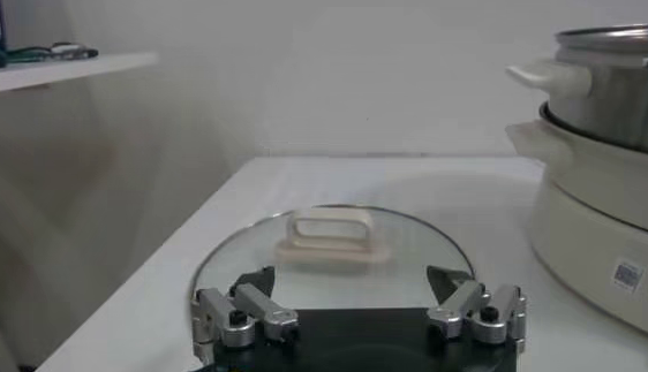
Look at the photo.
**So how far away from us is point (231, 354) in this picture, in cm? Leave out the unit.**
14.6

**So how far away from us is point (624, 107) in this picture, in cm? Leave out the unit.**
25.6

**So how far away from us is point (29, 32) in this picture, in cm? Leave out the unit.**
74.4

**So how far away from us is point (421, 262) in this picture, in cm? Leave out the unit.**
39.7

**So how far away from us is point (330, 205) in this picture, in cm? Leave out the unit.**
53.2

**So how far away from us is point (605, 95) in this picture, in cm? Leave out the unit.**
26.8

